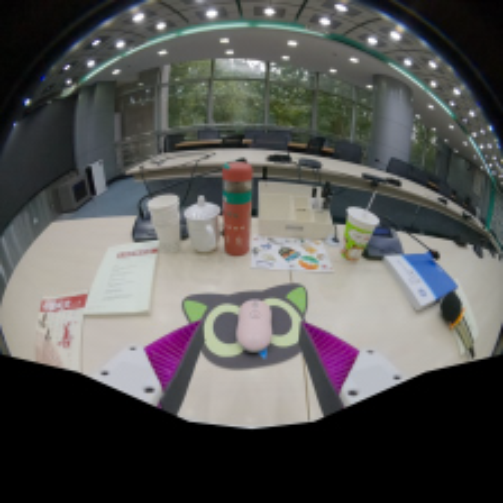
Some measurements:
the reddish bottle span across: 6 centimetres
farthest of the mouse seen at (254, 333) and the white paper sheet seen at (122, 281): the white paper sheet
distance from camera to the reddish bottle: 38 centimetres
